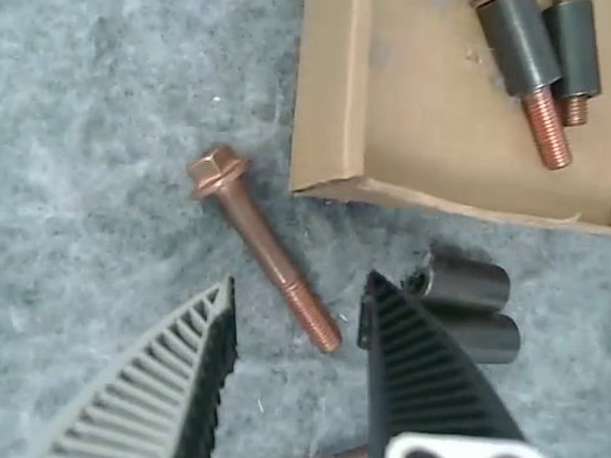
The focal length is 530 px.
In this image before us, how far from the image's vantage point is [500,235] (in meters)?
0.200

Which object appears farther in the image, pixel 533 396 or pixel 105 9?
pixel 533 396

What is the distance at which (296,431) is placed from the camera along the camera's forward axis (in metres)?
0.176

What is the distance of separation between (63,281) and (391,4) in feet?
0.460

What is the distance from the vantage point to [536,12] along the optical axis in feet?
0.631

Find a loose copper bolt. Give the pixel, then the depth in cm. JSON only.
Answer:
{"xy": [264, 245], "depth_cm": 16.0}

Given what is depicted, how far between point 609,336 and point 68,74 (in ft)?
0.732

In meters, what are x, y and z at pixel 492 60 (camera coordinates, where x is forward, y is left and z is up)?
(0.203, -0.070, 0.064)

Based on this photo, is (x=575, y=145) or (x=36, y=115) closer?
(x=36, y=115)

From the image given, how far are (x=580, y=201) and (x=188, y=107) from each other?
16.2 centimetres

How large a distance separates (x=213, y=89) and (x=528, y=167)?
12.7cm

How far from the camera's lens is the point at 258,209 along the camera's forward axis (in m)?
0.161

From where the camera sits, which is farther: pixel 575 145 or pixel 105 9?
pixel 575 145

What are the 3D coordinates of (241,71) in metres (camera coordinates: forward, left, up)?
(0.164, 0.020, 0.049)

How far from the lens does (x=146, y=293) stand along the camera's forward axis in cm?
15.8

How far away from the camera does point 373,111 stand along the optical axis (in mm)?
183

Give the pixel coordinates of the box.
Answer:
(332,96)

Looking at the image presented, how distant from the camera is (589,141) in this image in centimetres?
22.2

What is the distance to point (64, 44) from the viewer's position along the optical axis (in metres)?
0.148
